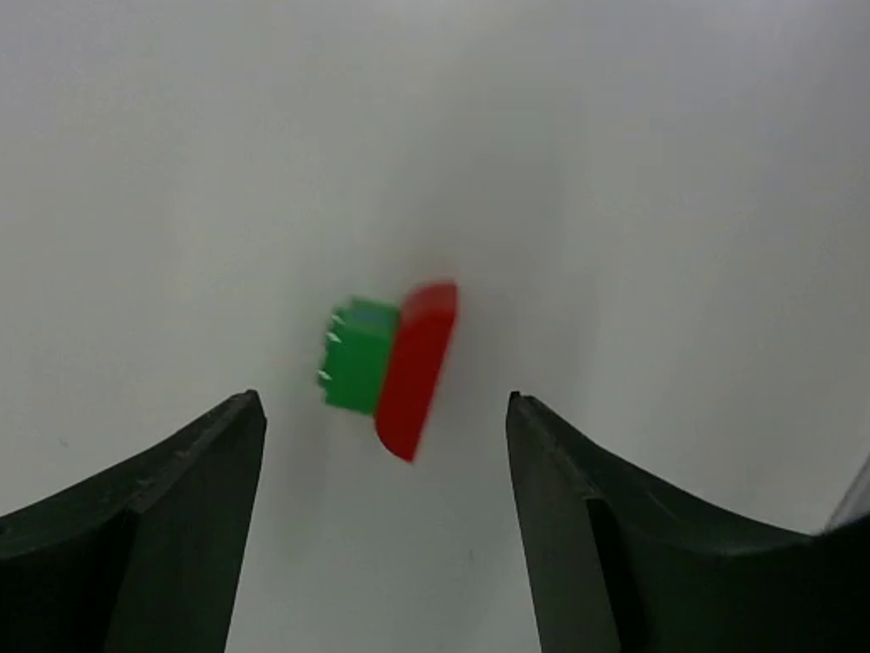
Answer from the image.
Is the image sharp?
No, it's somewhat blurry.
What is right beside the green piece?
A red piece with a curved end is right against it.
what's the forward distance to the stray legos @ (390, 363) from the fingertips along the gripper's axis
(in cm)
6.2
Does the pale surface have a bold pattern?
No, it looks plain, with only soft shadows and a few faint marks.
